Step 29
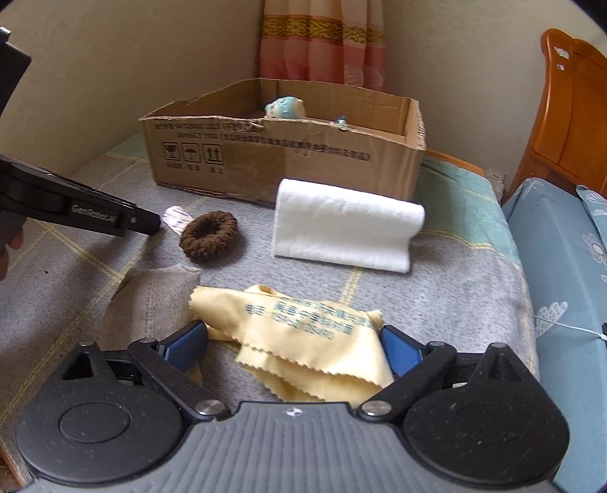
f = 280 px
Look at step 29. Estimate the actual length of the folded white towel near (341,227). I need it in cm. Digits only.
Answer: 9
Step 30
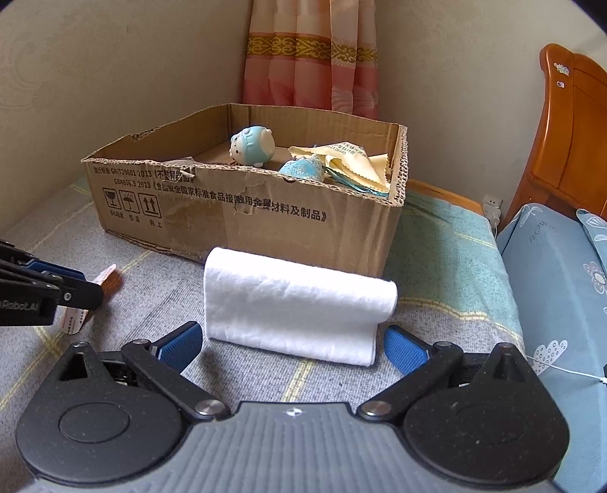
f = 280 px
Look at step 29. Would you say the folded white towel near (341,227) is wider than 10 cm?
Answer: no
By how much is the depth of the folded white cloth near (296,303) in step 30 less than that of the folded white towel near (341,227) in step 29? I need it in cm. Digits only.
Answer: 4
